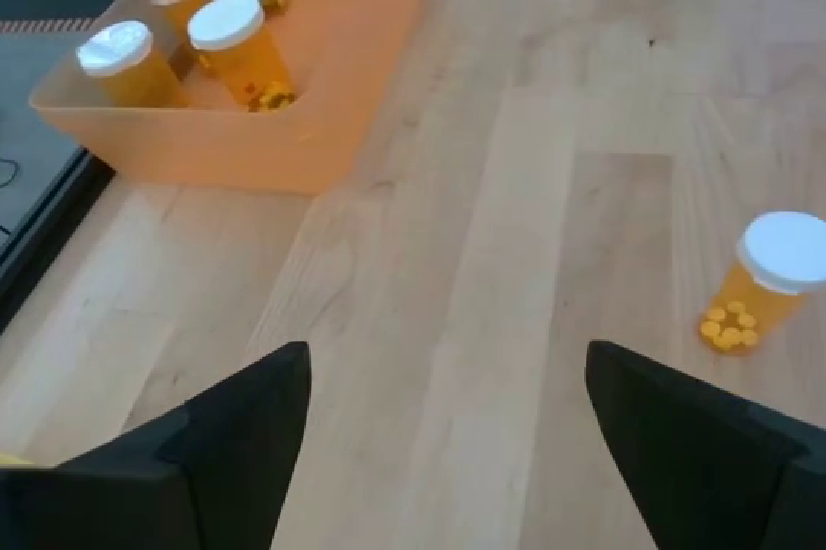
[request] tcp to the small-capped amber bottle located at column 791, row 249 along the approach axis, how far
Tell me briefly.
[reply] About 4.6 cm, forward only.
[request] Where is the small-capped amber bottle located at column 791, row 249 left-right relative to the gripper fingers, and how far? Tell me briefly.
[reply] Maybe 10.6 cm to the right.
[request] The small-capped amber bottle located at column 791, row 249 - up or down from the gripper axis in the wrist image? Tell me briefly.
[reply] The gripper should go up.
